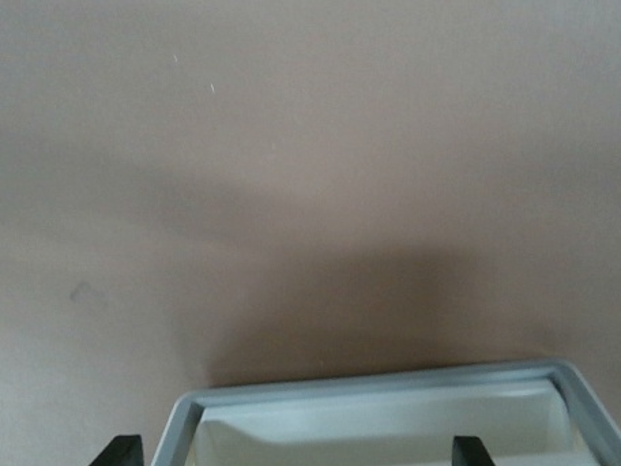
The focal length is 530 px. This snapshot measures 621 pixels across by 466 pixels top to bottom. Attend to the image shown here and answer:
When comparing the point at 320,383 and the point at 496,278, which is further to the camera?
the point at 320,383

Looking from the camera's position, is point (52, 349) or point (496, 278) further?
point (52, 349)

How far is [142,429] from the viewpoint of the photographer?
0.420 metres

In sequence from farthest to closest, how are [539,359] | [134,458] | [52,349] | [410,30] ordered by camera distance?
[52,349], [539,359], [410,30], [134,458]

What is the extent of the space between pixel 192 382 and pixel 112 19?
25.0 cm

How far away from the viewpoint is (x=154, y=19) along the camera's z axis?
0.299 meters

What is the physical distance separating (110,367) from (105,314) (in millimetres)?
47

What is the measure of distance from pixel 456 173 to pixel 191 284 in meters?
0.189

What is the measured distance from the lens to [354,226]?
336 mm

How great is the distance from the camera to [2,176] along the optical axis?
0.343m

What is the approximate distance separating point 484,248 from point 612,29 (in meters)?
0.139

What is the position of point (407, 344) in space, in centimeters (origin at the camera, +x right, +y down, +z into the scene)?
(6.9, 7.9, 36.8)

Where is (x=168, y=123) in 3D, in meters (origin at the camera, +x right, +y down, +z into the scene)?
(-0.084, -0.064, 0.321)

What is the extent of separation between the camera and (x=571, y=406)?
33.0 cm

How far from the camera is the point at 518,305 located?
1.144 ft

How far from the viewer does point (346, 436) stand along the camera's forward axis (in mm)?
373

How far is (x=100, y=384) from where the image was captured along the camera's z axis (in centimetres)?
40.5

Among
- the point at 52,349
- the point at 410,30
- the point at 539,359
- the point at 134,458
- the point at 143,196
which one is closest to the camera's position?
the point at 134,458

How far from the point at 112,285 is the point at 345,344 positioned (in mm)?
167

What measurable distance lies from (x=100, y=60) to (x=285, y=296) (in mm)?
181

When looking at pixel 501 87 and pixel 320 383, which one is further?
pixel 320 383

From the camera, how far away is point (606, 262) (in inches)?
13.03

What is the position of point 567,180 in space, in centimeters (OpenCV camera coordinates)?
(15.4, -3.1, 31.3)
